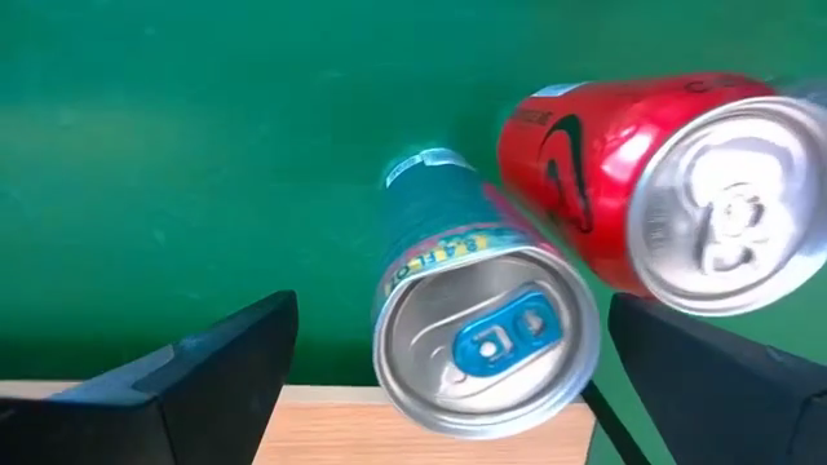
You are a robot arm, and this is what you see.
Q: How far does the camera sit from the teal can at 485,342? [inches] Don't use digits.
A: Four inches
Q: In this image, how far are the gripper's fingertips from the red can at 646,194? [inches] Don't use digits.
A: Two inches
